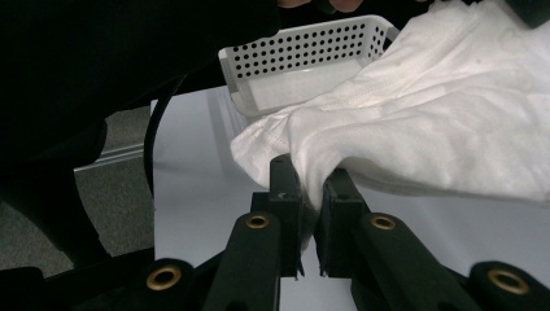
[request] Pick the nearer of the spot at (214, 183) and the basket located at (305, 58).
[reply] The spot at (214, 183).
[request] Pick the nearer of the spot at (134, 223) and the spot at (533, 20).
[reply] The spot at (533, 20).
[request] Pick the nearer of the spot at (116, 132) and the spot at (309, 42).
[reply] The spot at (309, 42).
